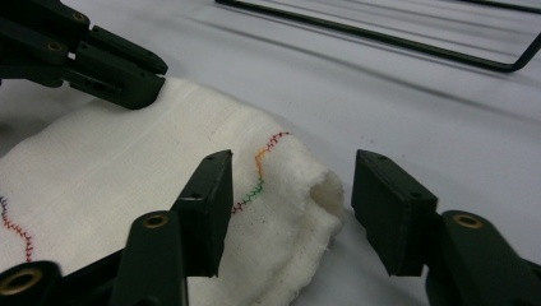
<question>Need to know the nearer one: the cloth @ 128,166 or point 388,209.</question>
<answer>Looking at the cloth @ 128,166 and point 388,209, what sits nearer the lens is point 388,209.</answer>
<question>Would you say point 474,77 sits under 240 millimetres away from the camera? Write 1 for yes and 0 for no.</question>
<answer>1</answer>
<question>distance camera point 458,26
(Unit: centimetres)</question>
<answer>Along the camera's viewing axis, point 458,26 is 15.8 centimetres out.</answer>
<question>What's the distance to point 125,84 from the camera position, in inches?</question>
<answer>The z-distance from the camera to point 125,84 is 5.4 inches.</answer>
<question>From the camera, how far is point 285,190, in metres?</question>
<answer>Looking through the camera, point 285,190 is about 0.095 metres away.</answer>
